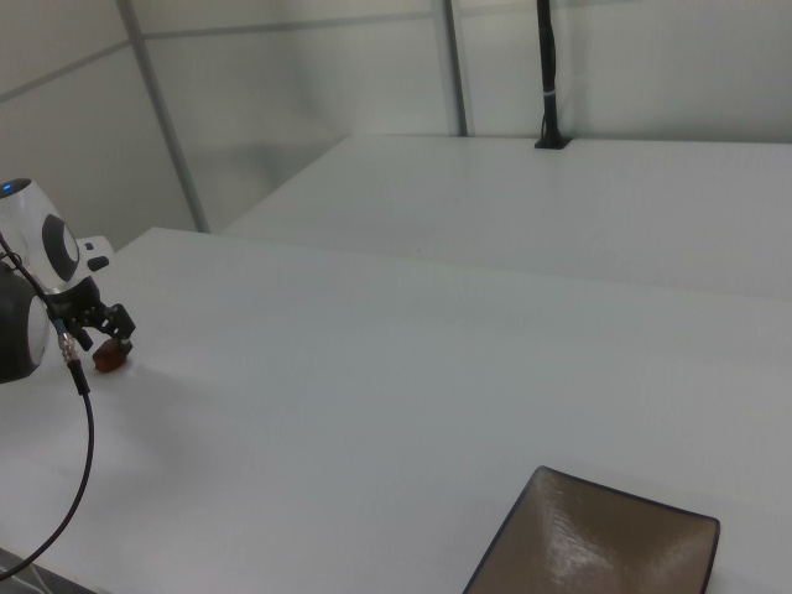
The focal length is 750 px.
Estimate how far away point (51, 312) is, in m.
1.287
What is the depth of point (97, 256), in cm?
120.5
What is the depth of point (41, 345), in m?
0.730
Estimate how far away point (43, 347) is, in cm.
73.6
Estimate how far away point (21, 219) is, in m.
1.075
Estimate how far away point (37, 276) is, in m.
1.063
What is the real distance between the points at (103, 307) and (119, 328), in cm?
4.4
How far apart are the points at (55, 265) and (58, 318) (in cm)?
26.9
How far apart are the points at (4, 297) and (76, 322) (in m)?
0.603
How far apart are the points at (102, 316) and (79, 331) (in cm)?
9.9
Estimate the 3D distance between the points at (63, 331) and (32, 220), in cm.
29.9
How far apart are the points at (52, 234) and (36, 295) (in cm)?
37.5
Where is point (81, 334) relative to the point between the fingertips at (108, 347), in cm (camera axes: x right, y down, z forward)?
-4.5, -2.3, -1.0
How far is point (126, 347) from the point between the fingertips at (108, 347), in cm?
5.2
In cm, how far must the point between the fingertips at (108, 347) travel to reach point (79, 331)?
5.6
